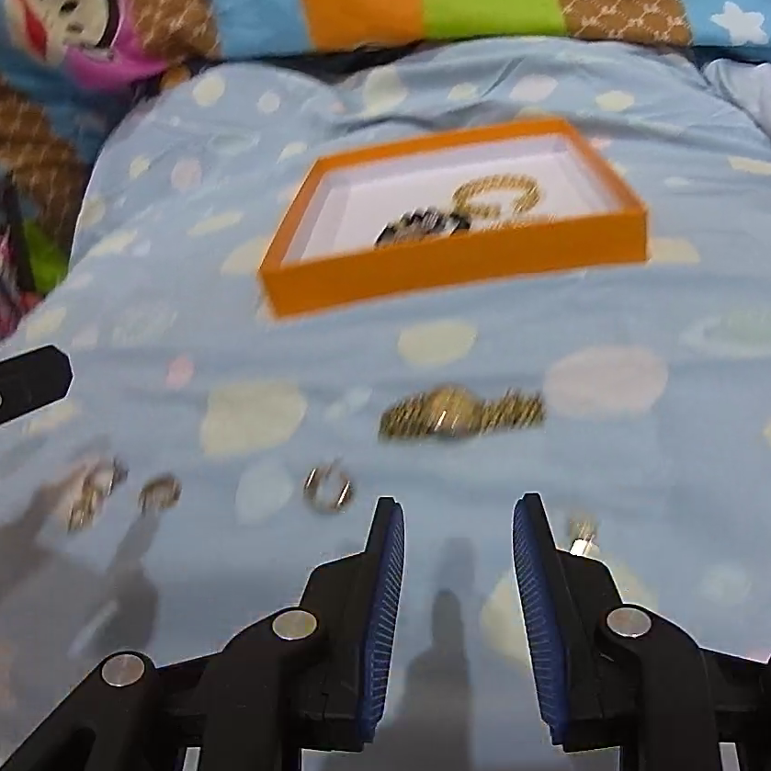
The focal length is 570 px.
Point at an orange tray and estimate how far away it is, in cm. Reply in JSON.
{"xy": [453, 278], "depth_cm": 28.9}
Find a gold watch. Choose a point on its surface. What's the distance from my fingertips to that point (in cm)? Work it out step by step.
Where the fingertips would meet: at (460, 533), depth ≈ 12.9 cm
Gold watch: at (462, 413), depth ≈ 21.3 cm
Ahead = object depth − fingertip depth = 21.3 − 12.9 = 8.4 cm
Right of the fingertips ≈ 0.1 cm
Down from the fingertips ≈ -2.2 cm
Straight-line distance = √(ahead² + right² + down²) = √(8.4² + 0.1² + (-2.2)²) = 8.7 cm
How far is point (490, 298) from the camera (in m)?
0.28
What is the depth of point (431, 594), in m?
0.16
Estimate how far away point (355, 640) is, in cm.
7.7
